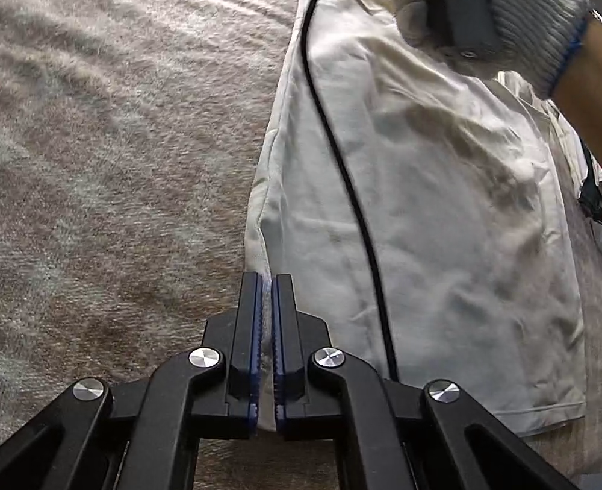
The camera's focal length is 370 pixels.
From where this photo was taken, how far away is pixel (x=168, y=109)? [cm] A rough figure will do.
I'd say 16 cm.
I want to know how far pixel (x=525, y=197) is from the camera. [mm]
Maybe 295 mm.
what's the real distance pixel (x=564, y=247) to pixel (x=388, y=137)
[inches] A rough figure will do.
Just about 9 in.
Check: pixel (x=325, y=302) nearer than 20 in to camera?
yes
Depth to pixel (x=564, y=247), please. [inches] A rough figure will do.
12 in or so.
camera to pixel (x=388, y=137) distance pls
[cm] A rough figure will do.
Estimated at 23 cm.
